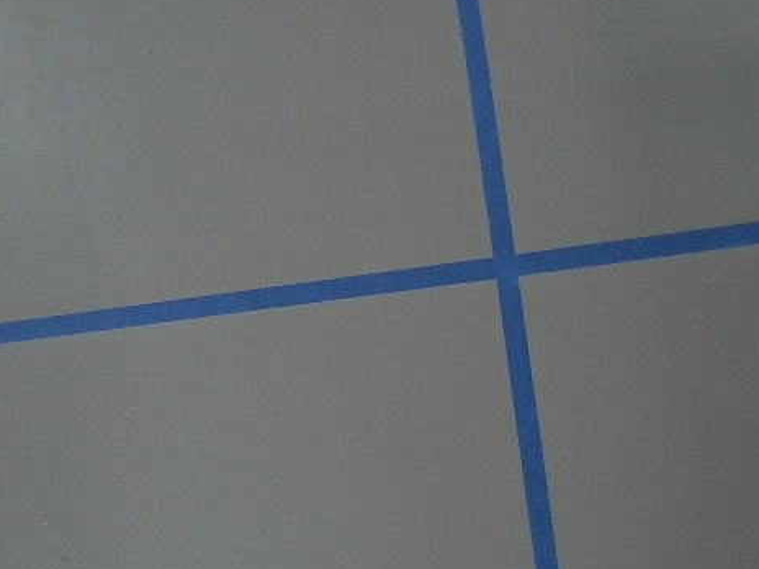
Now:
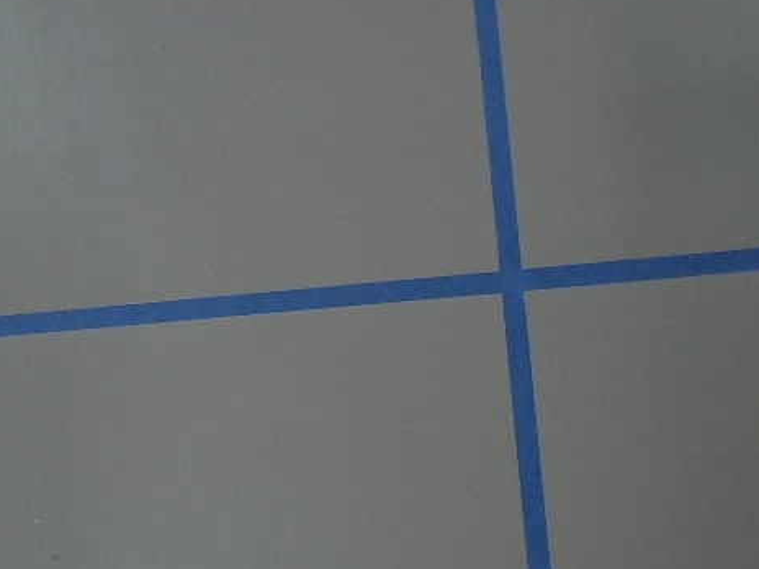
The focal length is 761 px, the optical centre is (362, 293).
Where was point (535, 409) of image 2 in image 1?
[535, 393]
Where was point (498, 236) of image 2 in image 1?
[490, 222]
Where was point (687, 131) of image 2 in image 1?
[674, 109]
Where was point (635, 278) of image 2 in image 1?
[629, 258]
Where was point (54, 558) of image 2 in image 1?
[63, 562]
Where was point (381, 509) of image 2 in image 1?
[386, 499]
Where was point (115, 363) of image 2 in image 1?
[115, 366]
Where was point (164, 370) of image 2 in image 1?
[164, 370]
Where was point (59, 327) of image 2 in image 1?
[58, 332]
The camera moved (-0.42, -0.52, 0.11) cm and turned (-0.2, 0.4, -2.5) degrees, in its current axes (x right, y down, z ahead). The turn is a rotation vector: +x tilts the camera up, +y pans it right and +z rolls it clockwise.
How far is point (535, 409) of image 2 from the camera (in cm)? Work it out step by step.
Same point in image 1: (535, 393)
Lens distortion: small
With the camera's turn undone = (535, 393) rotated by (0.2, -0.4, 2.5) degrees = (525, 397)
Shift in y = 397 − 409 = -12 px
Pixels from centre = 397 − 293 = 104 px
Depth = (focal length × move down − pixels from centre × move ahead) / shift = (761 × (-0.52) − 104 × 0.11) / (-12) = (-395.72 − 11.44) / (-12) = -407.16 / (-12) = 33.9 cm
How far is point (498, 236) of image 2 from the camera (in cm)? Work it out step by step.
Same point in image 1: (490, 222)
Lens distortion: small
With the camera's turn undone = (490, 222) rotated by (0.2, -0.4, 2.5) degrees = (488, 225)
Shift in y = 225 − 236 = -11 px
Pixels from centre = 225 − 293 = -68 px
Depth = (focal length × move down − pixels from centre × move ahead) / shift = (761 × (-0.52) − (-68) × 0.11) / (-11) = (-395.72 − (-7.48)) / (-11) = -388.24 / (-11) = 35.3 cm
